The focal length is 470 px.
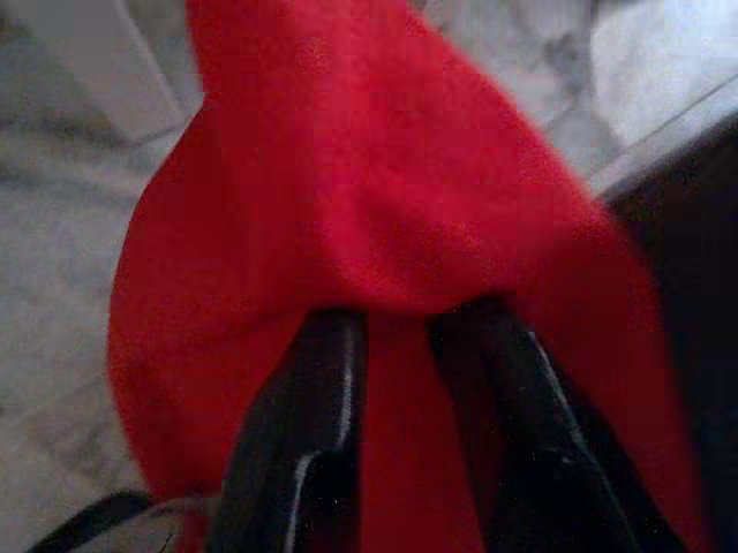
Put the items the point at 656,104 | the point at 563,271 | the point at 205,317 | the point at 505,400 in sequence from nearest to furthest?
the point at 505,400 → the point at 563,271 → the point at 205,317 → the point at 656,104

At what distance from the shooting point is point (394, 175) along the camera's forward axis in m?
0.080

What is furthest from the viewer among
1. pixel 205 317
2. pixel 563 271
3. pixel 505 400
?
pixel 205 317

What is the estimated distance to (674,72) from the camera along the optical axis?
0.598 metres

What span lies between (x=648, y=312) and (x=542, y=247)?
0.023 m

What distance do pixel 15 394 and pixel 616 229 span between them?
444mm

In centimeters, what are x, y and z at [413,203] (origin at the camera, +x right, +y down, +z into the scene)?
(0.7, -1.3, 8.0)

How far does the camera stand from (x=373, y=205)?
0.261 feet

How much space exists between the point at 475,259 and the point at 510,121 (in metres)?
0.025

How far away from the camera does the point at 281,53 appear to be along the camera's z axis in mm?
73

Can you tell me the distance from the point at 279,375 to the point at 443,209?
39mm

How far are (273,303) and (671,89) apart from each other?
0.690m

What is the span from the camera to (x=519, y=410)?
0.205ft

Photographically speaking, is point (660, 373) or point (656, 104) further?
point (656, 104)

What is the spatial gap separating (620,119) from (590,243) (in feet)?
1.922

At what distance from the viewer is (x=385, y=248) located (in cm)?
8.0

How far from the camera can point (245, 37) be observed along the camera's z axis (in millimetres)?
72

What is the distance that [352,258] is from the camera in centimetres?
7.8

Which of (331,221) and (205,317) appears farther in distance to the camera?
(205,317)

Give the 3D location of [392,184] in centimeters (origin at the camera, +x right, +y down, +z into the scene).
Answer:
(0.3, -1.6, 8.0)

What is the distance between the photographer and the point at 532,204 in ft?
0.271

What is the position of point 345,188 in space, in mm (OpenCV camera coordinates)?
(-5, -15, 78)

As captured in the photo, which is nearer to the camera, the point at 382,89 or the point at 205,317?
the point at 382,89
